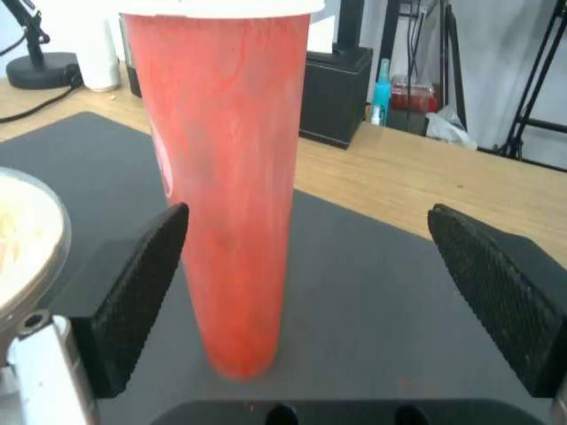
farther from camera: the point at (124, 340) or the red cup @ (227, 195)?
The red cup @ (227, 195) is further.
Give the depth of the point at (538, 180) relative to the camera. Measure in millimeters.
Maybe 412 mm.
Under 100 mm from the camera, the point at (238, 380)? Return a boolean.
False
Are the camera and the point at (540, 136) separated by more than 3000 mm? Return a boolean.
False
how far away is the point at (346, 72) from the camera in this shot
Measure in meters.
About 0.402 m from the camera.
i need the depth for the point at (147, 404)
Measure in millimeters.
I'd estimate 183 mm.
